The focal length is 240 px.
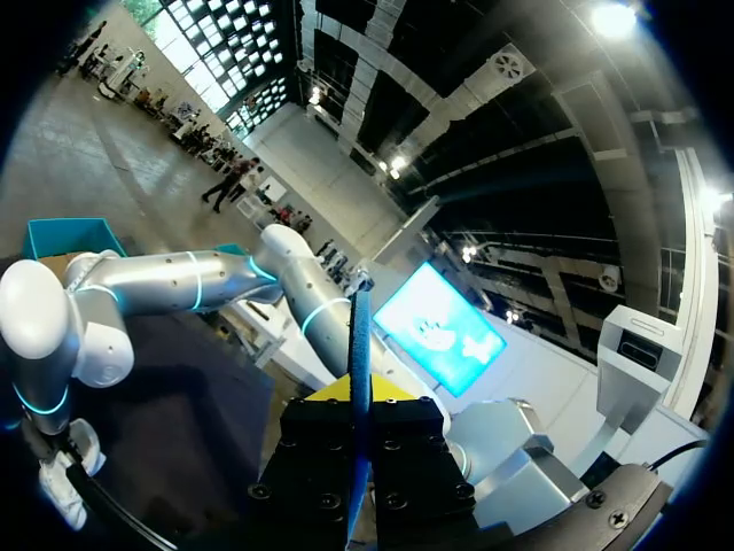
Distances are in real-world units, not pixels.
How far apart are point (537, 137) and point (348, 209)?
6695 millimetres

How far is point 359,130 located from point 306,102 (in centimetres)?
303.9

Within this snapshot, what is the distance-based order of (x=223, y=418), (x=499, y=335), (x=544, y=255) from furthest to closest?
(x=544, y=255), (x=499, y=335), (x=223, y=418)

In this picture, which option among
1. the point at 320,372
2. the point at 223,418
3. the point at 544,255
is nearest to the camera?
the point at 223,418

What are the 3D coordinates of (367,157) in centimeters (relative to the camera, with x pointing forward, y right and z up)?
(814.8, 8.8, 454.8)

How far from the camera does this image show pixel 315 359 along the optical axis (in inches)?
120.61

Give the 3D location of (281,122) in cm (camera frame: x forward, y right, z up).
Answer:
(779.7, -335.2, 636.8)

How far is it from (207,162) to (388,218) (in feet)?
24.380

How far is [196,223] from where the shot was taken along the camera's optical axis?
3510 millimetres

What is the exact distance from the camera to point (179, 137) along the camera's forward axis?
5.326 metres

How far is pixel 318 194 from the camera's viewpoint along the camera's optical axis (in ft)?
27.564

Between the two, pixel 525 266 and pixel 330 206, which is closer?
pixel 525 266

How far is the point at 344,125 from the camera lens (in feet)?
25.288

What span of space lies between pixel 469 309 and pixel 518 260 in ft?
19.830

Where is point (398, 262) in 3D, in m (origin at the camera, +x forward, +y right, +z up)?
(8.436, 1.167, 0.661)

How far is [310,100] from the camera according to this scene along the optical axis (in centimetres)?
762.0

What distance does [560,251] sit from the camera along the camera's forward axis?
4724mm

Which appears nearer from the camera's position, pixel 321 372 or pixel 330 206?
pixel 321 372

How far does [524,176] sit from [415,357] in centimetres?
495.3

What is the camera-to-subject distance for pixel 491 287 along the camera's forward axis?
7.941 m

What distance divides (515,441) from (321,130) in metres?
10.213

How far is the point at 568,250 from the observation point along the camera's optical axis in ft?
14.578

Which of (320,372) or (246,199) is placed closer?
(320,372)
